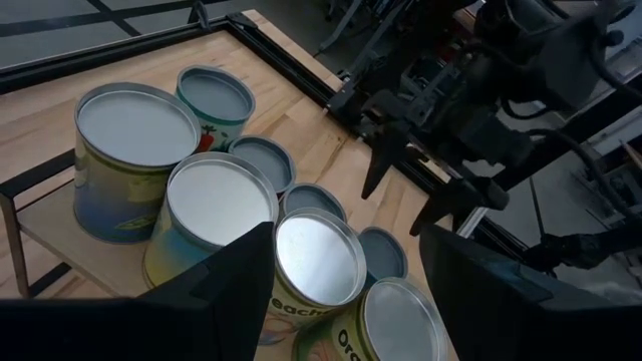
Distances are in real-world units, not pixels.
Kindly provide the distance between point [454, 310] and point [111, 304]. Answer: approx. 0.078 m
What depth would a depth sensor at the camera report for point [436, 255]? Answer: approx. 0.092 m
Find the distance between point [436, 255] and point [261, 209]. Answer: approx. 0.120 m
What depth does the camera see point [111, 304] at? Answer: approx. 0.034 m
distance from camera to point [284, 66]? Answer: approx. 0.794 m
